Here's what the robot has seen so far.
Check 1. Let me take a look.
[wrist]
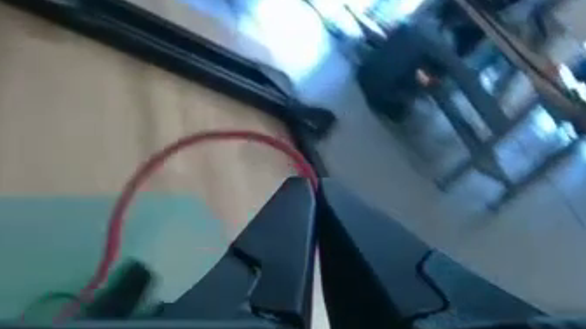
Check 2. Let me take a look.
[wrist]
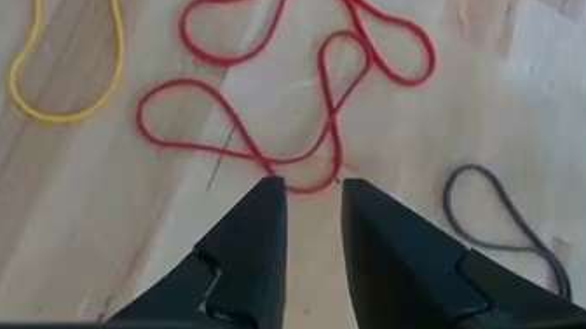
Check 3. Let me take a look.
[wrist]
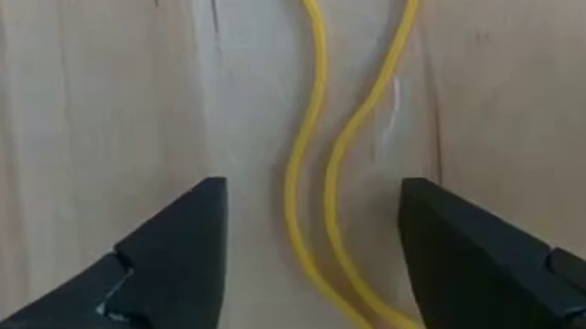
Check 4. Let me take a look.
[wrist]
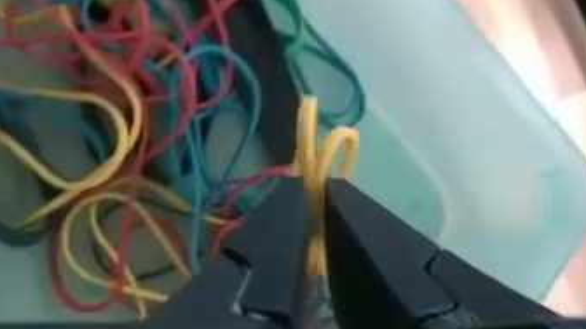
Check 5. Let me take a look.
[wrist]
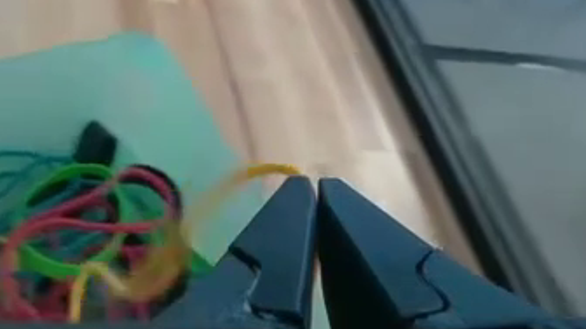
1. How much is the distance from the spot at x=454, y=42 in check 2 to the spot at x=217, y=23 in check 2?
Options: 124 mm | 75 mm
124 mm
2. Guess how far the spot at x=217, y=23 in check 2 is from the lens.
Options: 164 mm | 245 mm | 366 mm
245 mm
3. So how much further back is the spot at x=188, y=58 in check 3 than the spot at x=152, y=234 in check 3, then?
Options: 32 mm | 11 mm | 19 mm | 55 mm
32 mm
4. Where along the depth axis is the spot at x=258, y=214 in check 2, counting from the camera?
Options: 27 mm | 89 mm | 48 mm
89 mm
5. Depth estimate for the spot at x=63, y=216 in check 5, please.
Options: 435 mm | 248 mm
248 mm
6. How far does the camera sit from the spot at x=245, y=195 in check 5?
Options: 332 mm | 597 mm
332 mm
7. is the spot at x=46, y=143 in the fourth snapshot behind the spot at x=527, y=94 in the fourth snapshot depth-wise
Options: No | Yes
No
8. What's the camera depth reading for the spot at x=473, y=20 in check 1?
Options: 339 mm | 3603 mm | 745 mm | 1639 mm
3603 mm
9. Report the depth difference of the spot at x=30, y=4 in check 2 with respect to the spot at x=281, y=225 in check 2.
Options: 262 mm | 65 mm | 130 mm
130 mm
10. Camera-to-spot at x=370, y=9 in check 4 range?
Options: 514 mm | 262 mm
262 mm
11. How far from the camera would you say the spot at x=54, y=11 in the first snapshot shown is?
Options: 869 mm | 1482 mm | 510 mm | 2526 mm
510 mm
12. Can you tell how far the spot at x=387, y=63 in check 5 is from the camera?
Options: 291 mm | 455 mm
455 mm
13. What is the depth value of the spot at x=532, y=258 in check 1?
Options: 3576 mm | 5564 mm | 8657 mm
3576 mm
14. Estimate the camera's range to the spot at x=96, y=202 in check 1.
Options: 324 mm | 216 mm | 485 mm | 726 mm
324 mm
